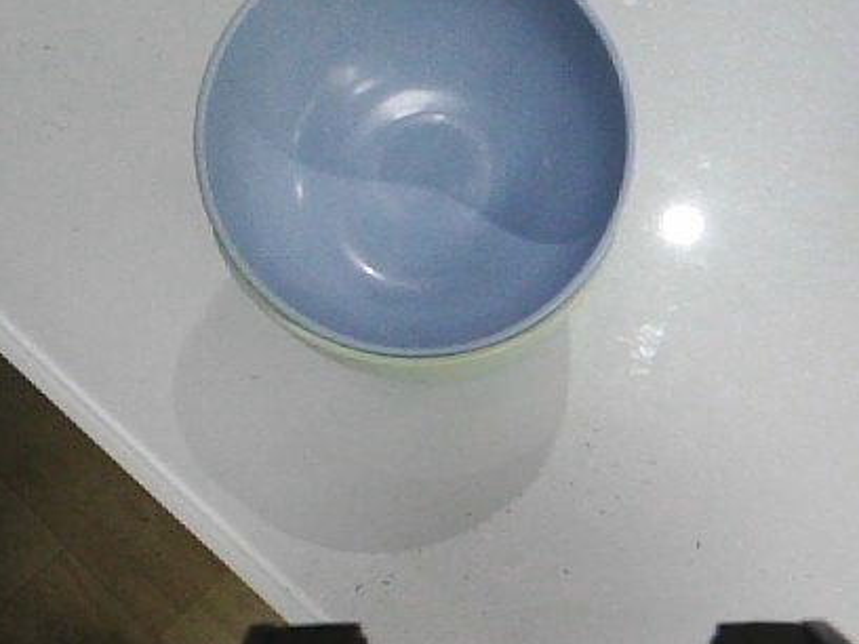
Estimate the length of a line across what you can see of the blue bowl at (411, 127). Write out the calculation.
True size: about 13.2 cm
Edges: (196, 150), (628, 150)
Size in pixels = 628 - 196 = 432 px
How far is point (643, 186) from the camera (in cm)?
40.4
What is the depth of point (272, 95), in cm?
34.0
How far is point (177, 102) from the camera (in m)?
0.409
